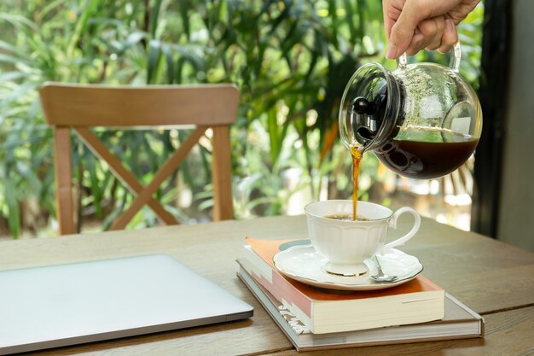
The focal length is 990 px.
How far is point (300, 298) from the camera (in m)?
0.931
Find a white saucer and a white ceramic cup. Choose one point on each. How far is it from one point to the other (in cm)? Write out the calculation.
White saucer: pixel (316, 274), depth ≈ 97.5 cm
White ceramic cup: pixel (353, 233), depth ≈ 95.7 cm
Offset in the image plane ≈ 5.4 cm
Depth offset = 97.5 - 95.7 = 1.8 cm
Total distance = sqrt(offset in the image plane^2 + depth offset^2) = sqrt(5.4^2 + 1.8^2) = 5.7 cm
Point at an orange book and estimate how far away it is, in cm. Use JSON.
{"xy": [342, 302], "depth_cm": 91.4}
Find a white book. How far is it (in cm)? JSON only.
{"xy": [368, 337], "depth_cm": 92.9}
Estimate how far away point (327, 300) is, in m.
0.915
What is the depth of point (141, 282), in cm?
104.2
